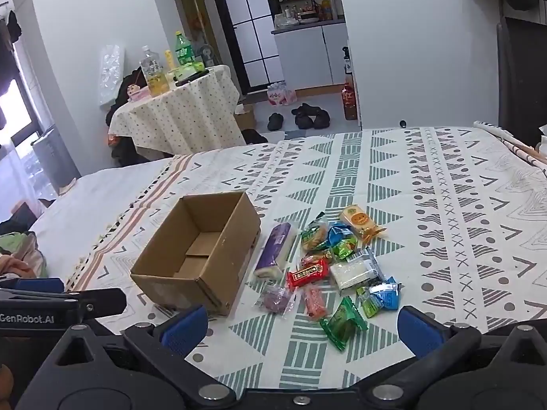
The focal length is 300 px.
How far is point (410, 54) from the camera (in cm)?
137.0
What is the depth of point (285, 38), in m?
2.414
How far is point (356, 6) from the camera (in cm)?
124.5
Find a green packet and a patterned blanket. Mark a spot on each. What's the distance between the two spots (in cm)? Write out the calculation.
Green packet: at (347, 318), depth ~ 35.4 cm
Patterned blanket: at (479, 245), depth ~ 41.8 cm
Gap in the image plane ~ 24.8 cm
Depth gap = 41.8 - 35.4 = 6.4 cm
Straight-line distance = sqrt(gap in the image plane**2 + depth gap**2) = sqrt(24.8**2 + 6.4**2) = 25.6 cm
